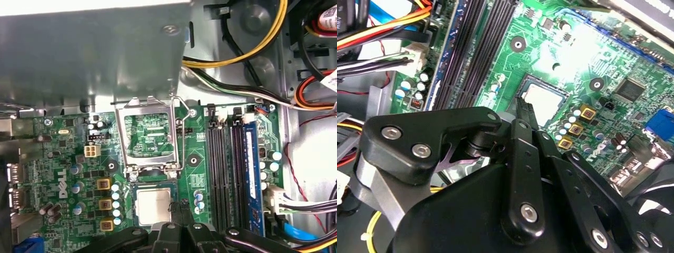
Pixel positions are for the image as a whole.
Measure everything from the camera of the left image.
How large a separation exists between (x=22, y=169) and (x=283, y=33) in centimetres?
27.3

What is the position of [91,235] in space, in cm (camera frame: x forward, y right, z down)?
(18.9, -7.1, 9.7)

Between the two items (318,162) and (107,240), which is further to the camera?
(318,162)

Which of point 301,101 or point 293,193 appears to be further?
point 293,193

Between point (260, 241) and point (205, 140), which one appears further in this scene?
point (205, 140)

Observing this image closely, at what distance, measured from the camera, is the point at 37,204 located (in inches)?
7.47

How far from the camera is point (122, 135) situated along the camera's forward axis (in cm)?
17.4

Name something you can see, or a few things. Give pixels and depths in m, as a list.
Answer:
- yellow square components (104,204): 0.183 m
- green motherboard (198,157): 0.190 m

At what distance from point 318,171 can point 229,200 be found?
97 mm

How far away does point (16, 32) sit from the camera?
5.8cm

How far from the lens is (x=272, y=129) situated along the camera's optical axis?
191 mm

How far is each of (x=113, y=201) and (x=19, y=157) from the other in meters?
0.083

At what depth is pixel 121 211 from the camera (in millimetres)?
188

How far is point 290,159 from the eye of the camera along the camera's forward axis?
7.59 inches

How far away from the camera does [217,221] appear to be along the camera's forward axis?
187 mm

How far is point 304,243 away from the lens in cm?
14.6

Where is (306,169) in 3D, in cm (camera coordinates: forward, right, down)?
(20.3, 13.6, 4.0)

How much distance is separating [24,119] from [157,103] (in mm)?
121
